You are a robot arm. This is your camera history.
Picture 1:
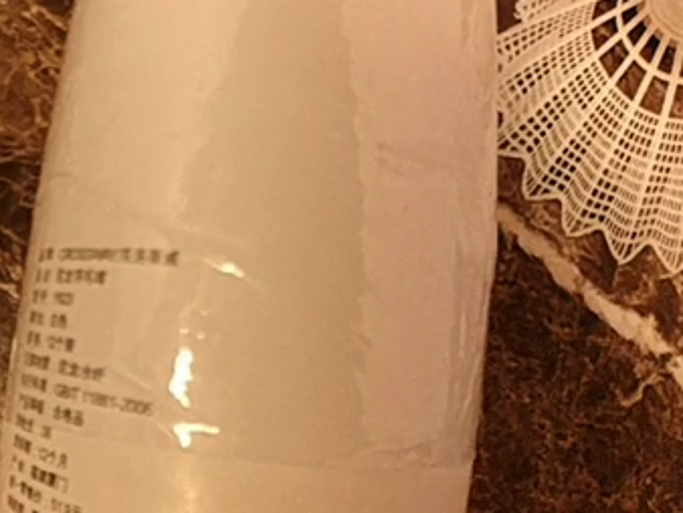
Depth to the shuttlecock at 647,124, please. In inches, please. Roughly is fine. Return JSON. {"result_in": 6}
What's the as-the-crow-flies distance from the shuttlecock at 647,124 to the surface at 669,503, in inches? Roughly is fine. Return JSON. {"result_in": 3}
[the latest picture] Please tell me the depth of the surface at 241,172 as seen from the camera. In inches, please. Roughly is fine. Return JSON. {"result_in": 3}
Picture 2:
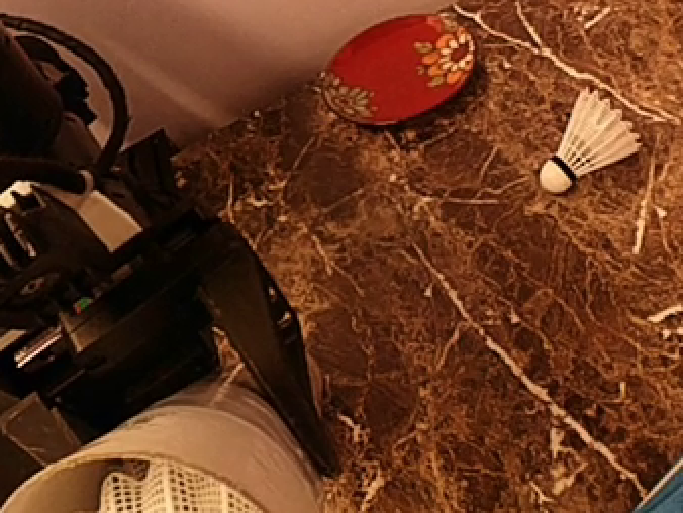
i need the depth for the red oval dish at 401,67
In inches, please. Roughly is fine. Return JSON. {"result_in": 26}
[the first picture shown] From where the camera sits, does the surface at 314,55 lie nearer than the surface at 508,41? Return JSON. {"result": true}
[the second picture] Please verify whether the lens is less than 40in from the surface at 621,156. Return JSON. {"result": true}
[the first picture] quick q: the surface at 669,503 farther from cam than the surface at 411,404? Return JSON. {"result": true}
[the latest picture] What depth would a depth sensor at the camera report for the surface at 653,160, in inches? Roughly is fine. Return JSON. {"result_in": 20}
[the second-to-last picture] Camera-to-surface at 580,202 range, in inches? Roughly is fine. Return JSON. {"result_in": 6}
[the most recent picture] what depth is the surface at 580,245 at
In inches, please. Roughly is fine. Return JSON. {"result_in": 20}
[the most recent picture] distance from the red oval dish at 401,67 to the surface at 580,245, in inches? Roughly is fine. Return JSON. {"result_in": 11}
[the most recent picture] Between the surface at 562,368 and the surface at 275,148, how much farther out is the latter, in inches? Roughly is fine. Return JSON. {"result_in": 9}
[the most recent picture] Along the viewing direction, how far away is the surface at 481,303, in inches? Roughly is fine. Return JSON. {"result_in": 20}
